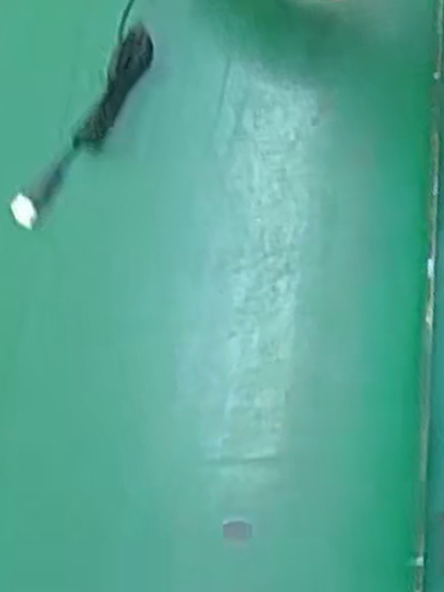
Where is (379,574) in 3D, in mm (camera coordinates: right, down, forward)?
(97, 168, 573)

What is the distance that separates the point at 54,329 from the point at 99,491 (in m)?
0.109

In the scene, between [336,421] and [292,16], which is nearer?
[336,421]

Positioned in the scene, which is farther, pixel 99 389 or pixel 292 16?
pixel 292 16

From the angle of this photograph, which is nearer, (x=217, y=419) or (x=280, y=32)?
(x=217, y=419)

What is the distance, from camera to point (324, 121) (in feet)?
2.139

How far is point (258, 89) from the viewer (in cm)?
66.0

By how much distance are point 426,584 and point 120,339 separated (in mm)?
245

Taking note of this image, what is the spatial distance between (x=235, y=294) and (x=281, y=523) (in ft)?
0.489

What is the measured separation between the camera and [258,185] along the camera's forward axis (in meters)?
0.640

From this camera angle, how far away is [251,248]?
2.053 feet

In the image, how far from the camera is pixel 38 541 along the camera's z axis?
1.910 feet

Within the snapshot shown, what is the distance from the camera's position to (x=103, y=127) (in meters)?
0.661

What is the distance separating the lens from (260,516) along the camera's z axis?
58.2cm

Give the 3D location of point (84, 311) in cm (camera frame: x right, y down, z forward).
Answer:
(-9.3, 0.9, 61.7)

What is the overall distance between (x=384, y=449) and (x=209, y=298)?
15.1 centimetres

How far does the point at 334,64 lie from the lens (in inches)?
26.22

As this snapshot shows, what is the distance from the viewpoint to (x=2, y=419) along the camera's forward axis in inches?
23.60

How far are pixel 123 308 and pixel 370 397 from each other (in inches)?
6.91

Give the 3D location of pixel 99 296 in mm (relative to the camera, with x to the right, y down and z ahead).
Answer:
(-83, -1, 620)

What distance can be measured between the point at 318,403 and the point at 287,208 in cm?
13.7
